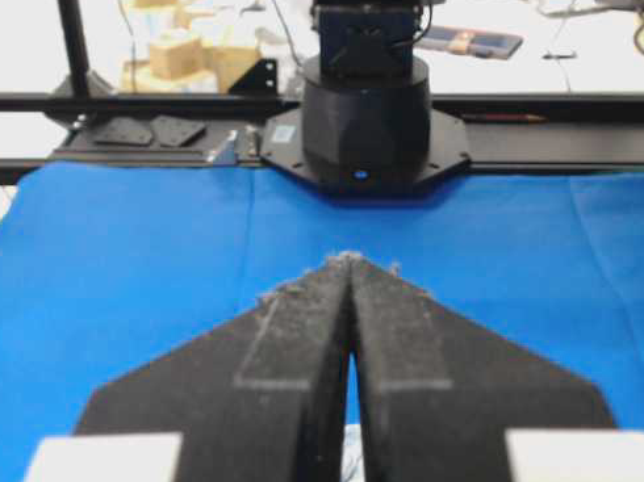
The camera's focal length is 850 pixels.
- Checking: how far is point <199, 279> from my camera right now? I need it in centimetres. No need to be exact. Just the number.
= 68
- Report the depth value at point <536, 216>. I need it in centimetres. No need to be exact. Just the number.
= 75
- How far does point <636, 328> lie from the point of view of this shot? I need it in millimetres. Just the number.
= 606
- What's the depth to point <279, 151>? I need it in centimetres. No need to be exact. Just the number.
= 84
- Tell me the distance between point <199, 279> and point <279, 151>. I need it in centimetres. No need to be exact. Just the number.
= 20
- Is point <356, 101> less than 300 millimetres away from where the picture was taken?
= no
